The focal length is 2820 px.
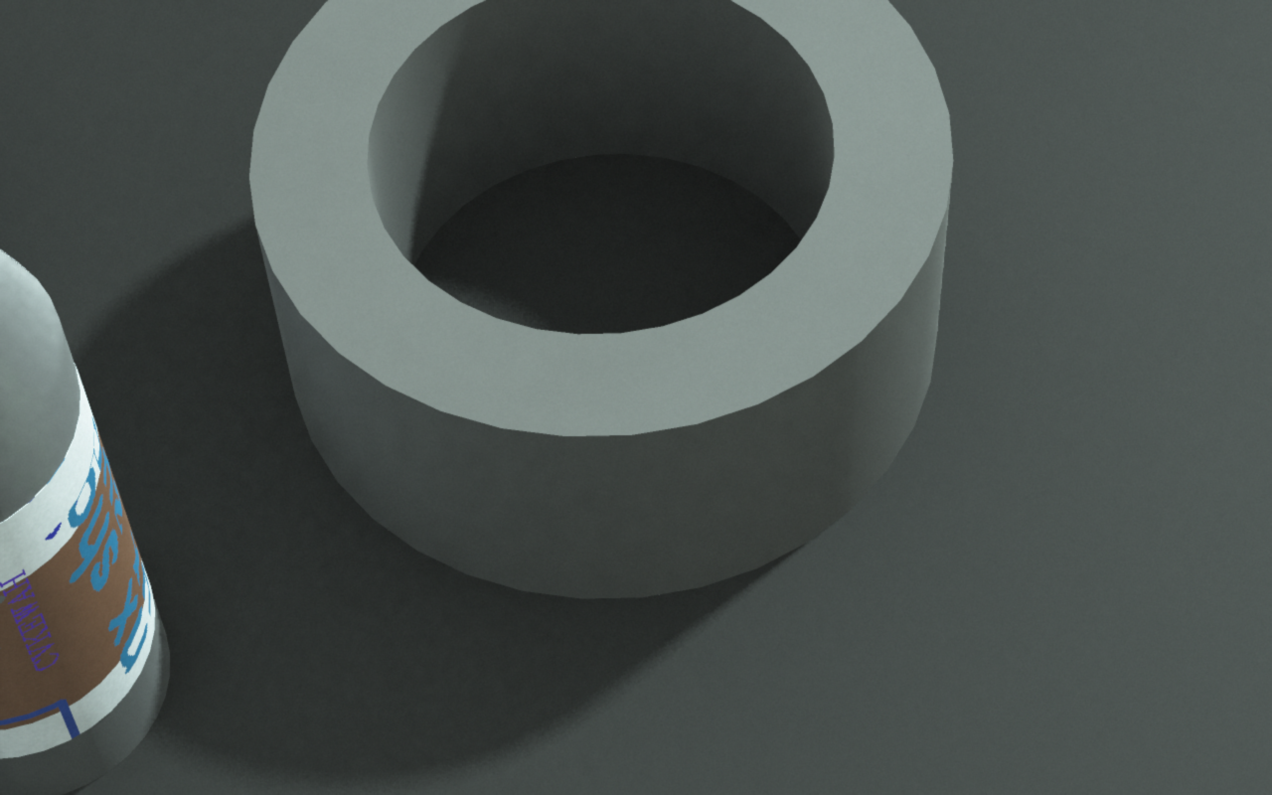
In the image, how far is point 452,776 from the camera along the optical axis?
0.447 m

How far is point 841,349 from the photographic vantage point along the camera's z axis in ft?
1.420

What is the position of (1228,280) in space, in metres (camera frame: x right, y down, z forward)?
(0.105, -0.021, 0.498)

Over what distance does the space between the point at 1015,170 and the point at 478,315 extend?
123mm

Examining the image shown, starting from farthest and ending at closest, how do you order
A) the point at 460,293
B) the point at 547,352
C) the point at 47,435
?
1. the point at 460,293
2. the point at 547,352
3. the point at 47,435

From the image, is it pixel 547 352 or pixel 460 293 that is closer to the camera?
pixel 547 352

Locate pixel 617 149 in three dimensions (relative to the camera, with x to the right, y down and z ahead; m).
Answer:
(-0.003, -0.046, 0.518)

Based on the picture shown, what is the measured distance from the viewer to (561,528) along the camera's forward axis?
1.468 feet

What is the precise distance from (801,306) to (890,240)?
0.019m

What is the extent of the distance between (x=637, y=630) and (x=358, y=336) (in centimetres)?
6.9

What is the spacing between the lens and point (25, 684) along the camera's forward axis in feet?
1.374

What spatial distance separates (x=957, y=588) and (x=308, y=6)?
17.6cm

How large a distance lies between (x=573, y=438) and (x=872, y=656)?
0.220 feet

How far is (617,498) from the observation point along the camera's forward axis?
440mm

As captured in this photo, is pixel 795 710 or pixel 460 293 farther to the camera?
pixel 460 293

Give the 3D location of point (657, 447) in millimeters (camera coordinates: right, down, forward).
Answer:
(3, 8, 429)

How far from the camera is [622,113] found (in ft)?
1.671

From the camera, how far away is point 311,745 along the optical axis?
17.75 inches

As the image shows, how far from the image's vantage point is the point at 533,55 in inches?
19.41

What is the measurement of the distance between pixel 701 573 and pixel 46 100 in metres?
0.164

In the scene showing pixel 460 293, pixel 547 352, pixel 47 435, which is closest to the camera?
pixel 47 435

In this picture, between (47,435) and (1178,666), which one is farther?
(1178,666)

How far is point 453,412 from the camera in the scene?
1.406 ft
